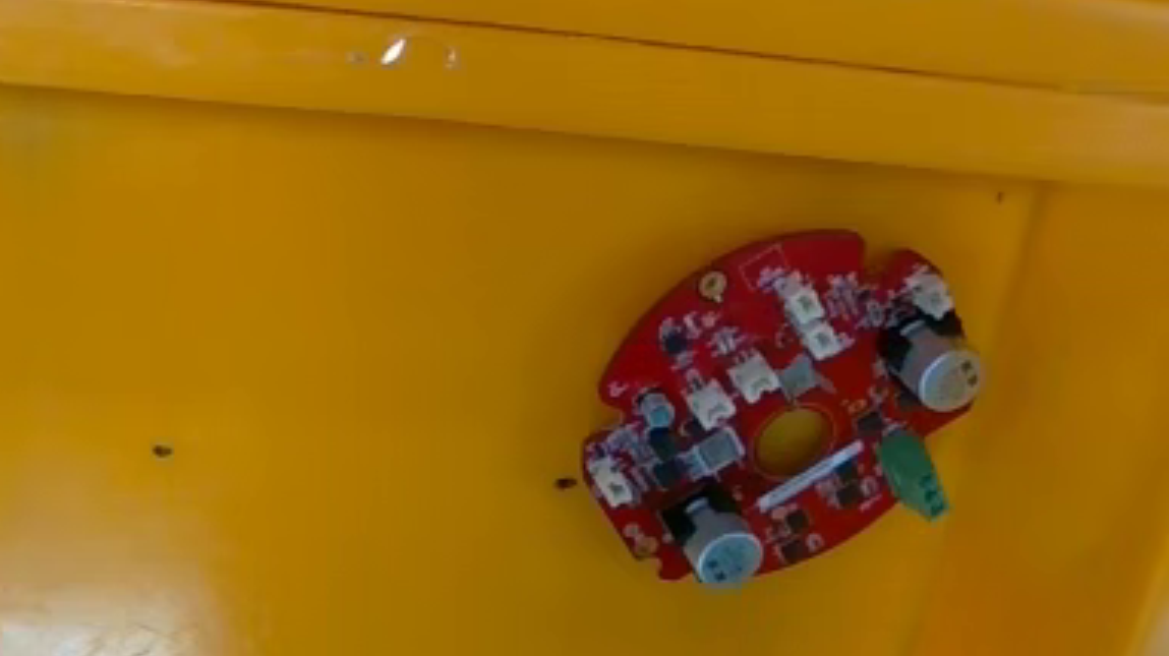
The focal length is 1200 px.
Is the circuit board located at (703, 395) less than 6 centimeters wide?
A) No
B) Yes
A
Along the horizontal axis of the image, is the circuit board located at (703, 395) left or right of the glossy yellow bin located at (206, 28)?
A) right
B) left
A
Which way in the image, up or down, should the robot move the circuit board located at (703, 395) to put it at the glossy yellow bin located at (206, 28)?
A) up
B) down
A
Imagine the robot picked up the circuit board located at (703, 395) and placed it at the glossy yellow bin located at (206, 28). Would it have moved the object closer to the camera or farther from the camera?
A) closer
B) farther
A
